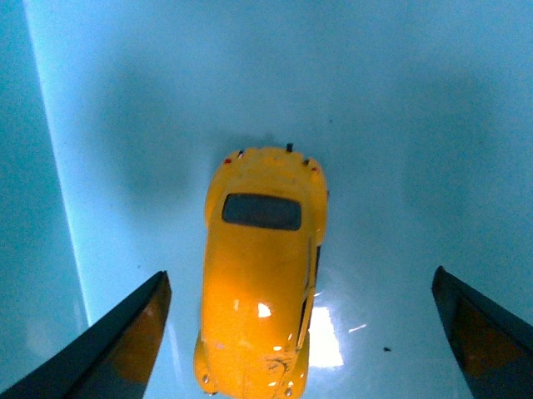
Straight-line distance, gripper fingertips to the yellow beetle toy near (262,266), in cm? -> 1.1 cm
